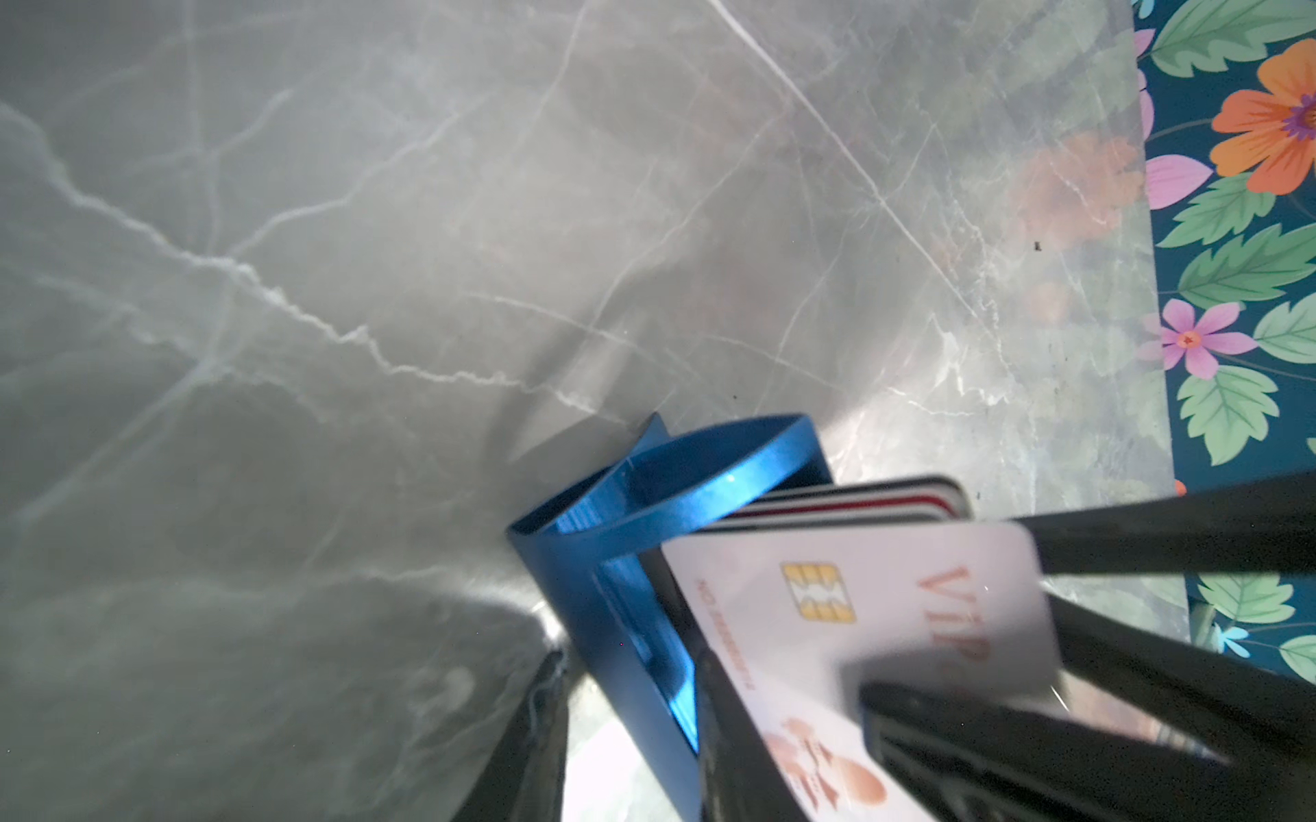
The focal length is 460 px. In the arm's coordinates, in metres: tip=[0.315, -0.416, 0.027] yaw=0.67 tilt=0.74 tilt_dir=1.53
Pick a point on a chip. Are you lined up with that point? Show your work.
Chip: pixel (815, 592)
Going straight down, the gripper lands at: (642, 670)
Offset right in the image ≈ 0.013 m
Offset up in the image ≈ 0.021 m
Image right, in the arm's axes = (cos(yaw), sin(yaw)) = (cos(0.67), sin(0.67)) = (0.784, 0.621)
Image up, in the arm's axes = (-sin(yaw), cos(yaw)) = (-0.621, 0.784)
Move = offset right * image right + offset up * image up = 0.013 * (0.784, 0.621) + 0.021 * (-0.621, 0.784) = (-0.003, 0.025) m
Goal = tip + move = (0.315, -0.416) + (-0.003, 0.025) = (0.312, -0.391) m
Length of the move = sqrt((-0.003)^2 + 0.025^2) = 0.025 m
Lined up (within 0.02 m)? 0.025 >= 0.02, so no
